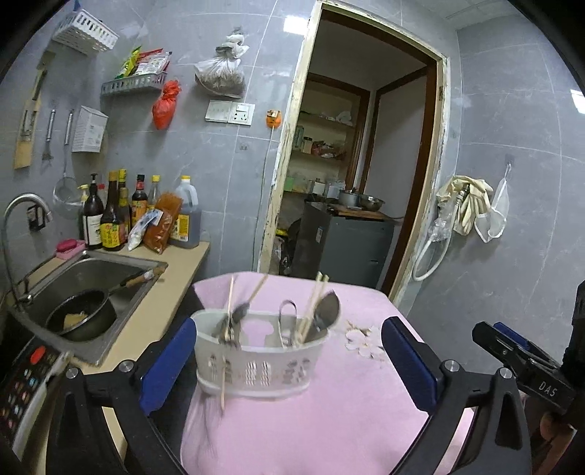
Q1. What's the length of the vector from the surface at column 282, row 152 to the surface at column 334, row 267 (millimetres)?
A1. 828 mm

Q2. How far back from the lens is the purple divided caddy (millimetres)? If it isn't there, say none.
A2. none

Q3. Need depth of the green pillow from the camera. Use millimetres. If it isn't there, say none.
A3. none

Q4. Is there a pink tablecloth in this image?
A4. yes

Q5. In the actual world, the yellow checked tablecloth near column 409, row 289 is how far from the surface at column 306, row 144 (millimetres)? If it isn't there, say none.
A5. none

Q6. Find a white utensil caddy and give the pixel. If it isn't there, say none.
A6. column 256, row 360

